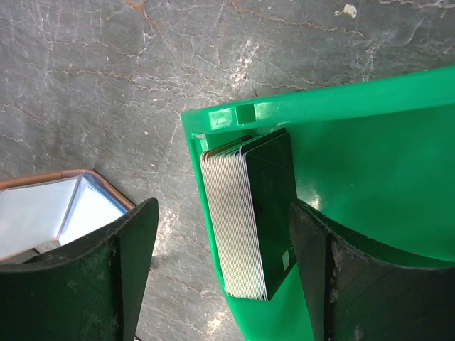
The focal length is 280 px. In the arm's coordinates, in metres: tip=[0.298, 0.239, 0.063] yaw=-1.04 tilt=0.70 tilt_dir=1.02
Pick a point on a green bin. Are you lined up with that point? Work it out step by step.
Green bin: at (373, 142)
Spot straight below the gripper: (222, 204)
Offset right in the image ≈ 0.075 m
Offset up in the image ≈ 0.029 m
Image right, in the arm's axes = (cos(yaw), sin(yaw)) = (cos(-1.04), sin(-1.04)) = (0.506, -0.862)
Image up, in the arm's axes = (-sin(yaw), cos(yaw)) = (0.862, 0.506)
Move = offset right × image right + offset up × image up = 0.075 × (0.506, -0.862) + 0.029 × (0.862, 0.506) = (0.063, -0.050) m
Target = tip + move = (0.298, 0.239) + (0.063, -0.050) = (0.361, 0.189) m
Distance to move = √(0.063² + (-0.050)²) = 0.080 m
Lined up (within 0.02 m)? 0.080 ≥ 0.02, so no
